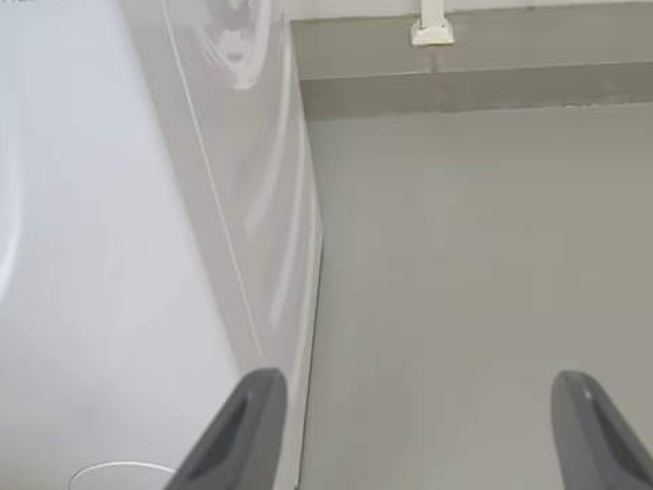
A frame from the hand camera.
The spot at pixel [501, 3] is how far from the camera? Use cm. 134.5
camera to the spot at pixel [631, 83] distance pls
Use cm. 110.5
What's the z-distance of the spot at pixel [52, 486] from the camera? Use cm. 53.3
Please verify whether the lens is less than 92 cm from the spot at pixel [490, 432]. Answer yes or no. Yes
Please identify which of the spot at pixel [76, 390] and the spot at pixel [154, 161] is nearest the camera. spot at pixel [154, 161]
